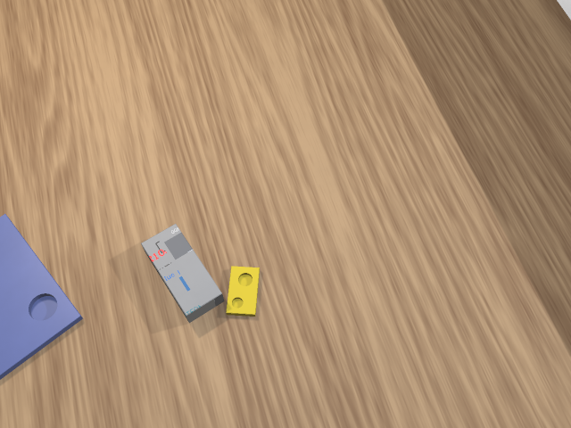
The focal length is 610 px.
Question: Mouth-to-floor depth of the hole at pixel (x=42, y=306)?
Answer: 0.9 centimeters

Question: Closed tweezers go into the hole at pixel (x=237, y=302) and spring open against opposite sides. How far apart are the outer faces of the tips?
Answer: 1.4 centimeters

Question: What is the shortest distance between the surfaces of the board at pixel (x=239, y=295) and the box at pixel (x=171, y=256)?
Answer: 0.4 centimeters

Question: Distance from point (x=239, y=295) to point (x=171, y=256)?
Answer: 9.7 centimeters

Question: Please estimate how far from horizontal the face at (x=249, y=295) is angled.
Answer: 0 degrees

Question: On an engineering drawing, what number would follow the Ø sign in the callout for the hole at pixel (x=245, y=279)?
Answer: 1.8 centimeters

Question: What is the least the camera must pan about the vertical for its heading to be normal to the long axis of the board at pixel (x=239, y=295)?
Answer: 86 degrees

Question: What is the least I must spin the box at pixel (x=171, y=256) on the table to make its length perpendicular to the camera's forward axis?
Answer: 56 degrees

